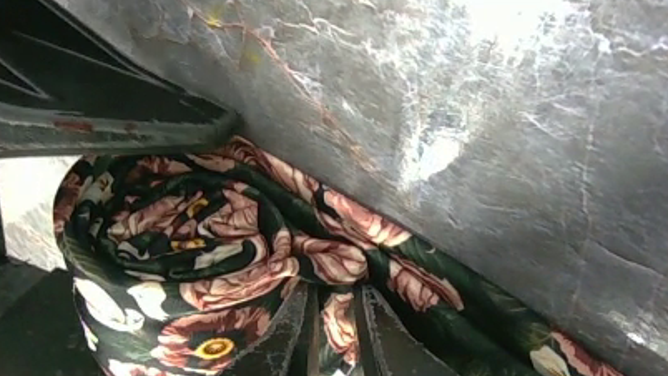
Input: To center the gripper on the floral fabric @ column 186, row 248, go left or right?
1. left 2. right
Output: 1
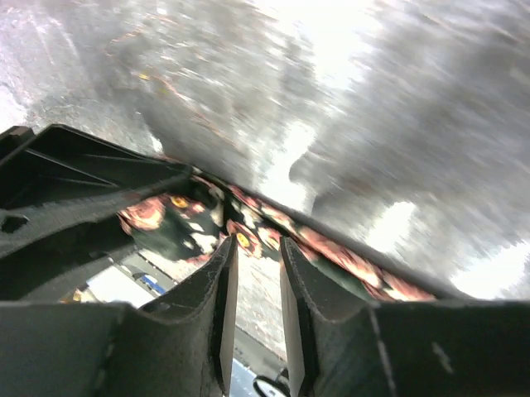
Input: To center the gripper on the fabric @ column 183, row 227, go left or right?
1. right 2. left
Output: 2
